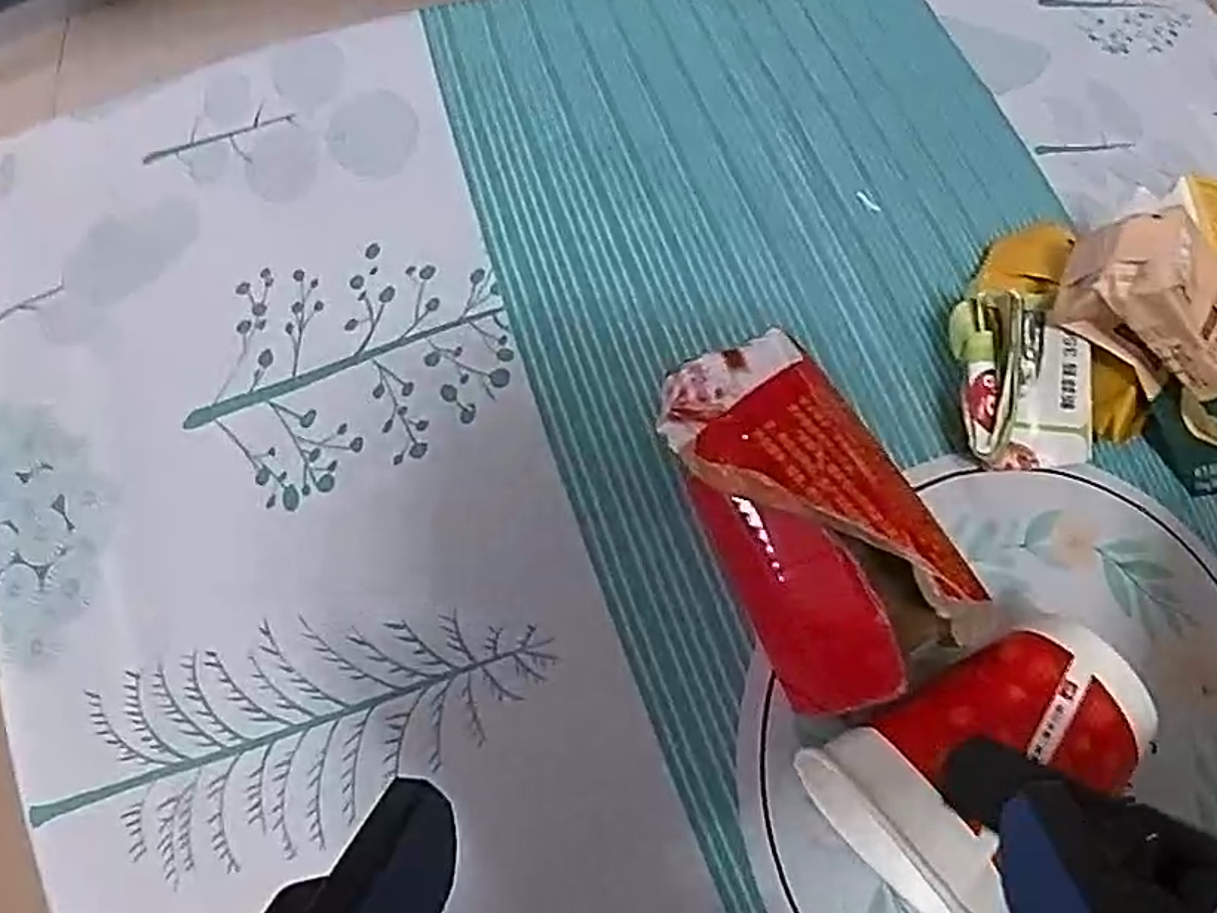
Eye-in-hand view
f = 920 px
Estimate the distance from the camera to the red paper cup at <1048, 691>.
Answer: 23.1 cm.
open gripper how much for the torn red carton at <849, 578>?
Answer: 5.6 cm.
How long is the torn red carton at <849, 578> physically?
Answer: 10.3 cm.
